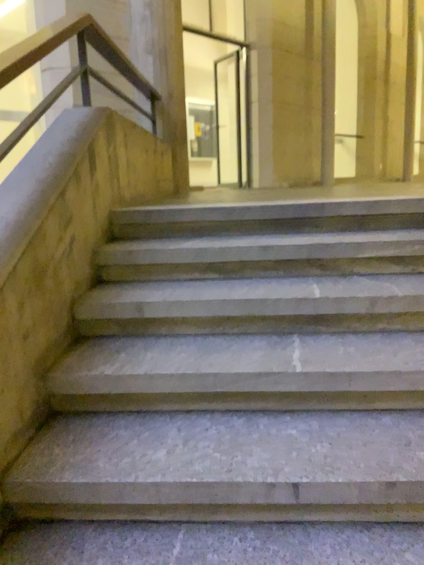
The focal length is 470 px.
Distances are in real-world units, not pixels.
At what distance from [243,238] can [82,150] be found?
0.81 meters

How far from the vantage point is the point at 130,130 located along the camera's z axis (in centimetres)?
287

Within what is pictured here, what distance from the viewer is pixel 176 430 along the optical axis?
4.67ft

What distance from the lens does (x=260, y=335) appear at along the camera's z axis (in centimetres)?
177

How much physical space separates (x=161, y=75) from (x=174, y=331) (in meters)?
3.65

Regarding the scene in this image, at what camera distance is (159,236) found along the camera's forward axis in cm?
226

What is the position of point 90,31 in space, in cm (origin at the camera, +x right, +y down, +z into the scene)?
(-61, -124, 238)

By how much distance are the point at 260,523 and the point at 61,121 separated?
1958mm

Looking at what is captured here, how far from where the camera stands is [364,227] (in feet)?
7.51

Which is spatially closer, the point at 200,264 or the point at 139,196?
the point at 200,264

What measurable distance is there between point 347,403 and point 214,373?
17.1 inches

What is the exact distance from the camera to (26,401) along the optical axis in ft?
4.57

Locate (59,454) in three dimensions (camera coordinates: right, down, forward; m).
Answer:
(-0.42, 0.50, 1.31)

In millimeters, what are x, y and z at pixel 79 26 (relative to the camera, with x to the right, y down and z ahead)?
(-595, -1131, 2143)

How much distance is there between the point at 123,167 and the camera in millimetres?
2684

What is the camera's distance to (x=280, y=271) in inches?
78.8

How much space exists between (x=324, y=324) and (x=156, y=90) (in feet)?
11.9

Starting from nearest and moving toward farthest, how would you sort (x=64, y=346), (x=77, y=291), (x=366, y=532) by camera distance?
1. (x=366, y=532)
2. (x=64, y=346)
3. (x=77, y=291)

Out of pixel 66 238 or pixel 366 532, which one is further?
pixel 66 238

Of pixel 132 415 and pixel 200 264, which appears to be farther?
pixel 200 264

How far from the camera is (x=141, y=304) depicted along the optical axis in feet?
5.88

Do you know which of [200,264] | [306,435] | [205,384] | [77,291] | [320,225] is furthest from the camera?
[320,225]

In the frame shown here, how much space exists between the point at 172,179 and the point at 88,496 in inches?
142
